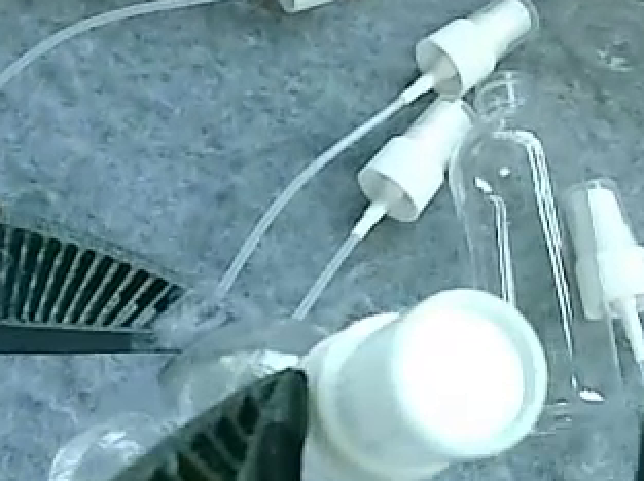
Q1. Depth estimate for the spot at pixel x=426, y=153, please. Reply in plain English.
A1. Seen from the camera, the spot at pixel x=426, y=153 lies at a depth of 28.5 centimetres.

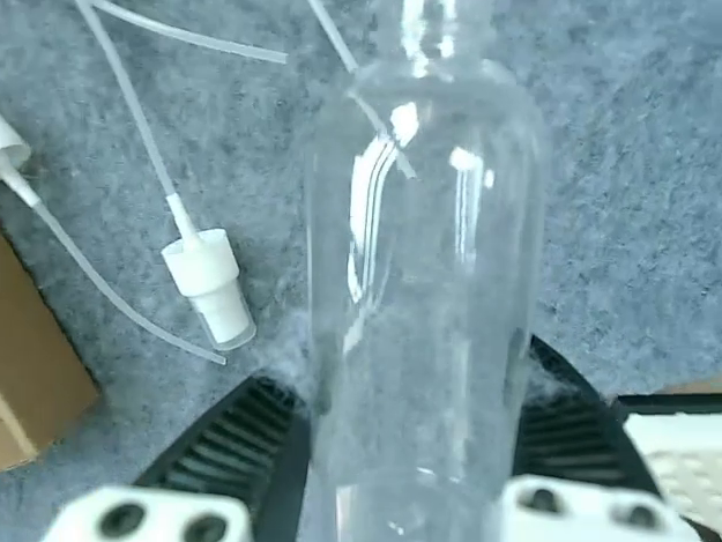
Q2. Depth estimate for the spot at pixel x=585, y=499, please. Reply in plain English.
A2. Seen from the camera, the spot at pixel x=585, y=499 lies at a depth of 7.2 centimetres.

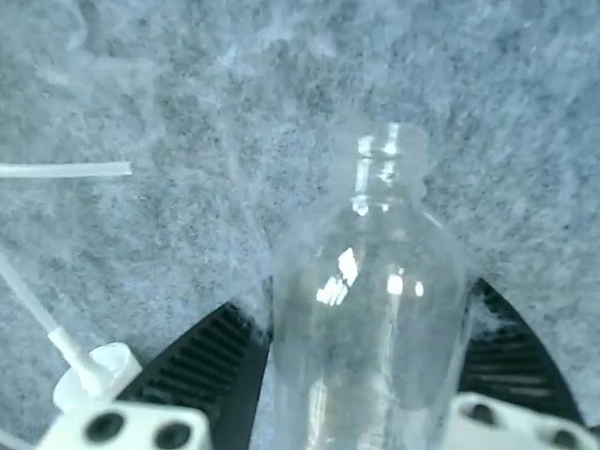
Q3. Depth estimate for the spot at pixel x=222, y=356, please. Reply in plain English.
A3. Seen from the camera, the spot at pixel x=222, y=356 lies at a depth of 9.6 centimetres.

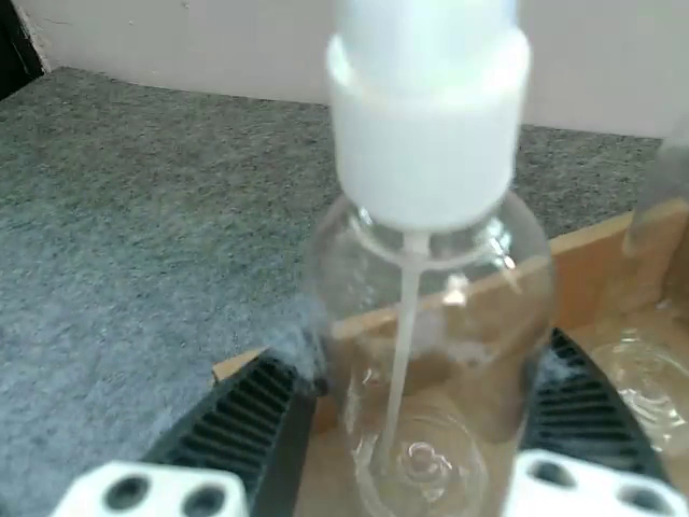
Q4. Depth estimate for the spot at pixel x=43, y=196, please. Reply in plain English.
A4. Seen from the camera, the spot at pixel x=43, y=196 lies at a depth of 26.1 centimetres.

